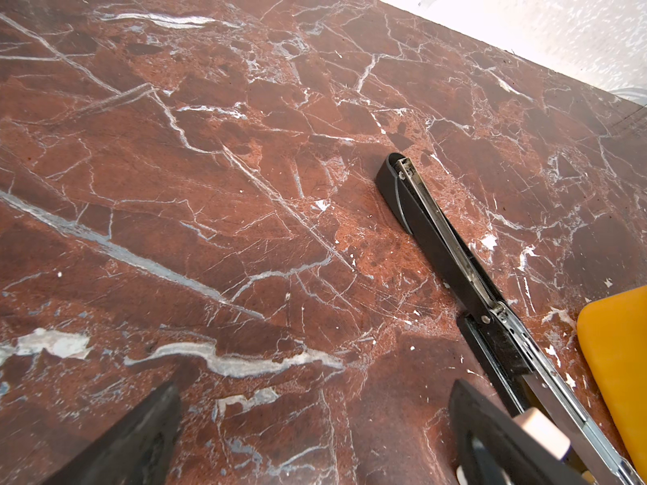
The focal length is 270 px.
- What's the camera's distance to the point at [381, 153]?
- roughly 0.277 m
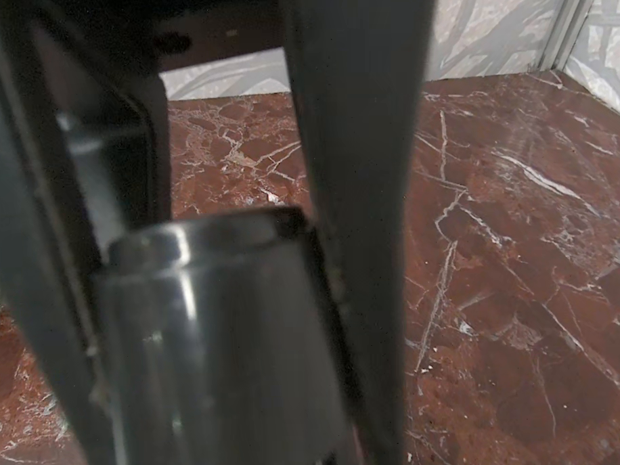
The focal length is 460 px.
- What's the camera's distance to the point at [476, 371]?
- roughly 0.327 m
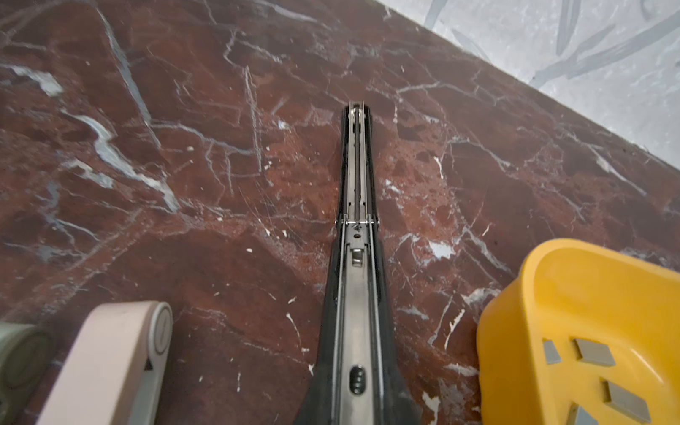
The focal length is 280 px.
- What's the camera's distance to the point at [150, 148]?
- roughly 0.222 m
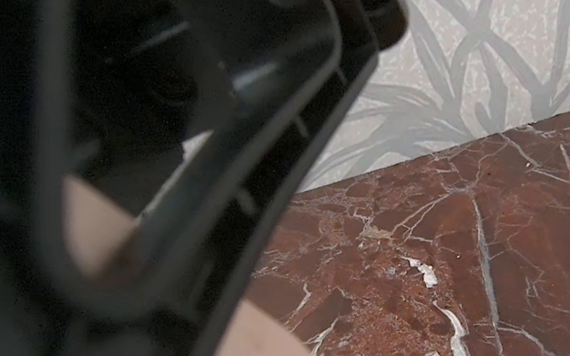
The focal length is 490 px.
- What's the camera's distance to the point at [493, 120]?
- roughly 0.688 m
